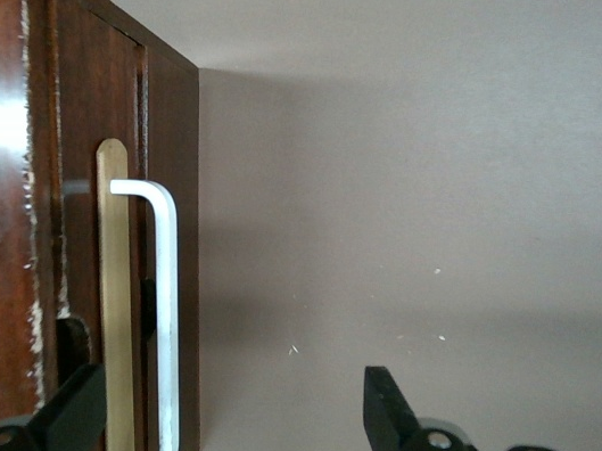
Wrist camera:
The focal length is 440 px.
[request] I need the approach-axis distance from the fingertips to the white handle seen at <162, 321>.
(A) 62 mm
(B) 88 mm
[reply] A
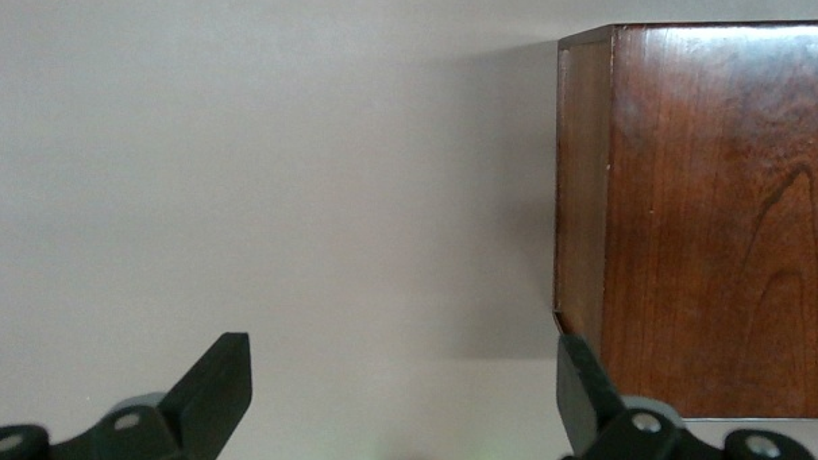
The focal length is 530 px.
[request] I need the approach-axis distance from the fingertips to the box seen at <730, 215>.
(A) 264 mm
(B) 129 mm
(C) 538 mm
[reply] A
